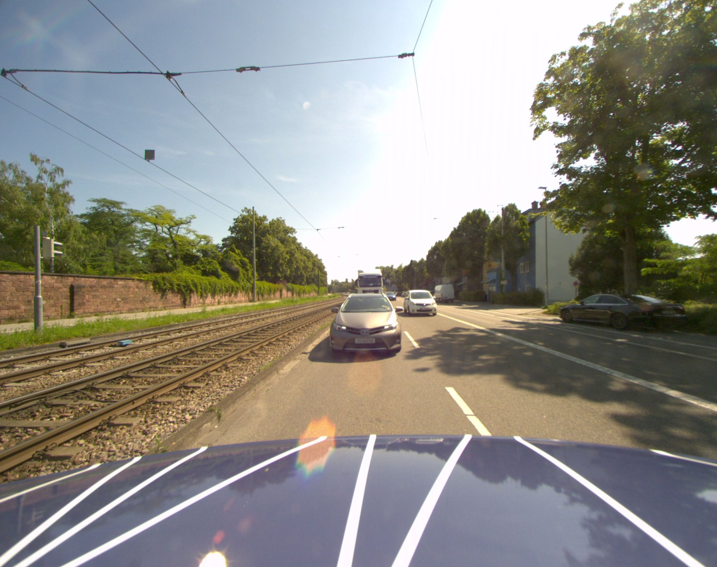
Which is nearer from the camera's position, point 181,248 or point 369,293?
point 369,293

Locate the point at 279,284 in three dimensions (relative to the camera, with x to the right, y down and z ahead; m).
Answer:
(-13.14, 0.28, 48.25)

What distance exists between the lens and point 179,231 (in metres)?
49.5

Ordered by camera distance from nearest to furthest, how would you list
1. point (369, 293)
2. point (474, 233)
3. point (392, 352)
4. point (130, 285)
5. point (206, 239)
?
point (392, 352)
point (130, 285)
point (369, 293)
point (474, 233)
point (206, 239)

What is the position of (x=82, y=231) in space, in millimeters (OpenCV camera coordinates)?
(-26629, -4958, 29053)

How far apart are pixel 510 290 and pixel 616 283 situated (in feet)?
53.1

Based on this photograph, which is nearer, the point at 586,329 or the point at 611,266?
the point at 586,329

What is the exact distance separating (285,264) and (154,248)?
60.0ft

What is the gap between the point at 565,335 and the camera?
981 cm

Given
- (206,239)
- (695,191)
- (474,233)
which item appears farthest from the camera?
(206,239)

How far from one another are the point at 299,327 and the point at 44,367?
7018mm

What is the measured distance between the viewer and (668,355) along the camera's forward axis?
6.56 metres

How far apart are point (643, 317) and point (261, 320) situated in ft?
55.5

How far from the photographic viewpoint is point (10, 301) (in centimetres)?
1198

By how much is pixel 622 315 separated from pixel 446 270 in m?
42.6

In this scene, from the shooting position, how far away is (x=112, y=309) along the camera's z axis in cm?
1627

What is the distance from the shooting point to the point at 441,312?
20.2 m

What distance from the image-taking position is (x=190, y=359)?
729 centimetres

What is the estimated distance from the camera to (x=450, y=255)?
5042cm

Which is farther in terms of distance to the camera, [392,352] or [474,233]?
[474,233]

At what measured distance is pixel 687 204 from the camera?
11607 mm

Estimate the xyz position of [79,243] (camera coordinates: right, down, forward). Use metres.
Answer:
(-26.70, -3.75, 28.80)

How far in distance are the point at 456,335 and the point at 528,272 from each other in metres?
27.4
